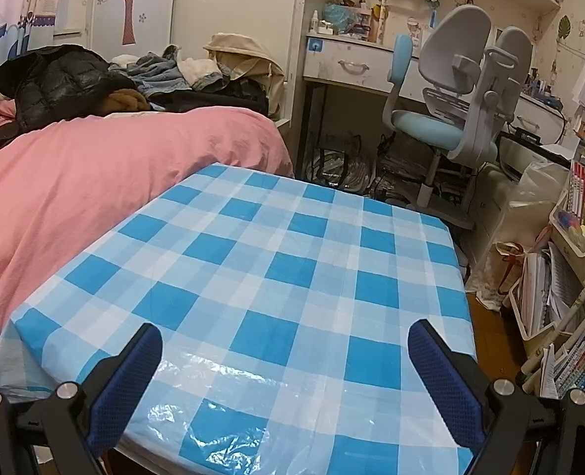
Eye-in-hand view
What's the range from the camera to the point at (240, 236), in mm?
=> Looks like 416mm.
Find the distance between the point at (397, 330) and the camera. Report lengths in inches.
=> Approximately 11.9in.
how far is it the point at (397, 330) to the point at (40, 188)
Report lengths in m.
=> Around 0.544m, point to point.
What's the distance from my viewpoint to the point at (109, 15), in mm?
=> That's 1114mm.
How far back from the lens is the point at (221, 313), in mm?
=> It's about 297mm away.
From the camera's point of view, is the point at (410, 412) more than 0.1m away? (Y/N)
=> Y.
